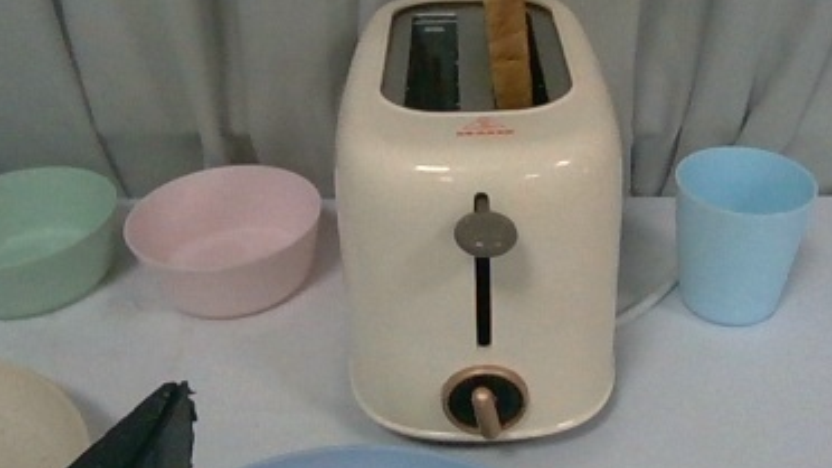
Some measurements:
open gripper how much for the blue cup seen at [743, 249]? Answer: 6.4 cm.
